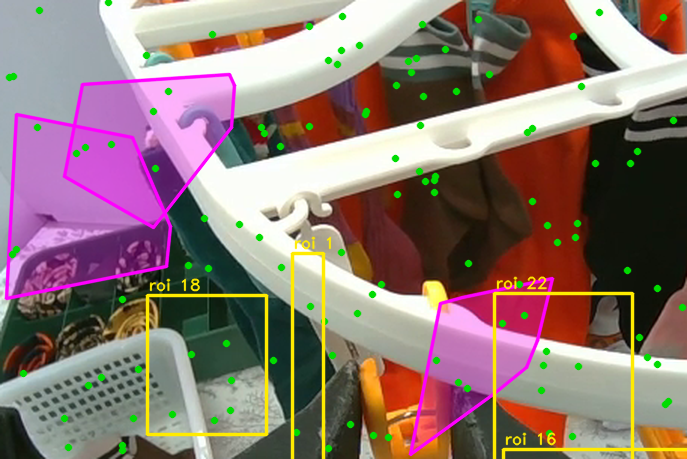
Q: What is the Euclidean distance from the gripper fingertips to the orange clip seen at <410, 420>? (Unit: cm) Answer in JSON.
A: {"value_cm": 1.5}
